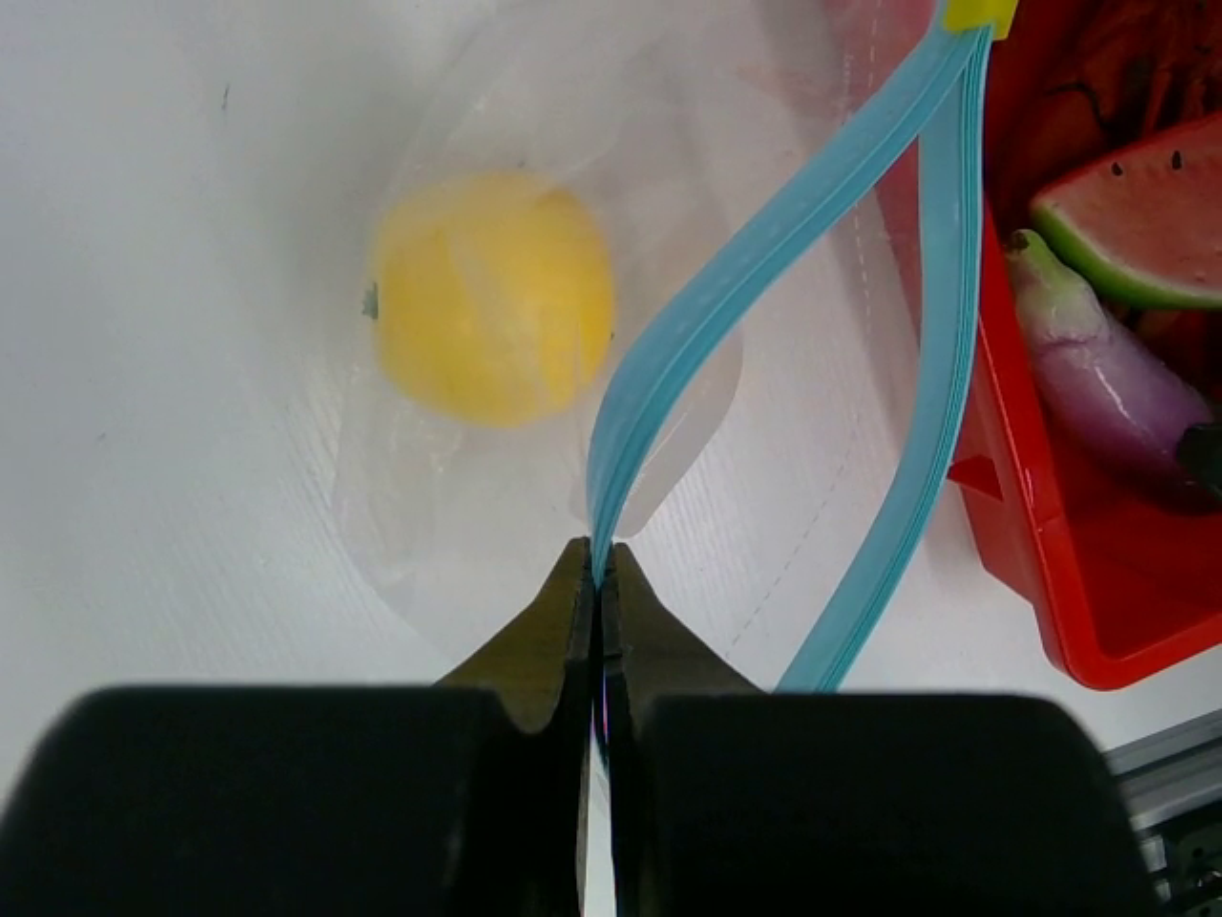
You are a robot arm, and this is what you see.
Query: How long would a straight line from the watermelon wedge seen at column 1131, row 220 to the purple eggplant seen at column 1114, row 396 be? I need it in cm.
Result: Approximately 6.0 cm
